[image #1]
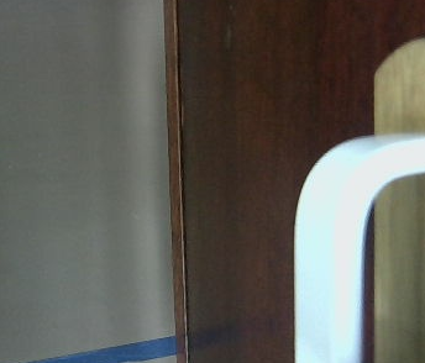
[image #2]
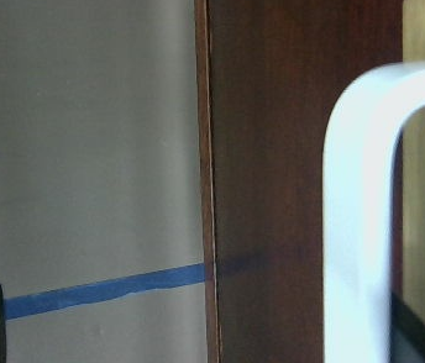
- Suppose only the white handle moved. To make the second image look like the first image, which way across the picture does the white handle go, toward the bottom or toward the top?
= toward the bottom
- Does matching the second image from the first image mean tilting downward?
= yes
